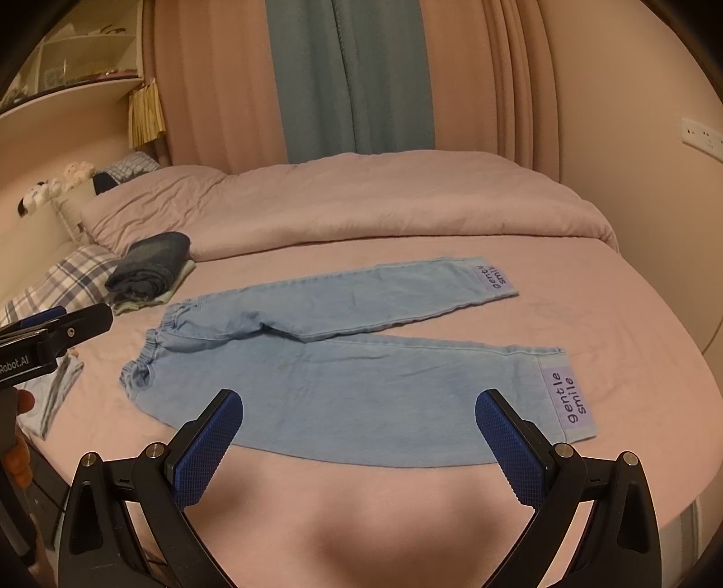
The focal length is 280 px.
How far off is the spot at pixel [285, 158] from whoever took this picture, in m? About 1.232 m.
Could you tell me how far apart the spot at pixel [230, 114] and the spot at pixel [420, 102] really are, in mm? ~955 mm
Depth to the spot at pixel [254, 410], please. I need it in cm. That's 30.0 cm.
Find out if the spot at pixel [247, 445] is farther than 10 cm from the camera Yes
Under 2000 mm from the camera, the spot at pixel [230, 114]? Yes
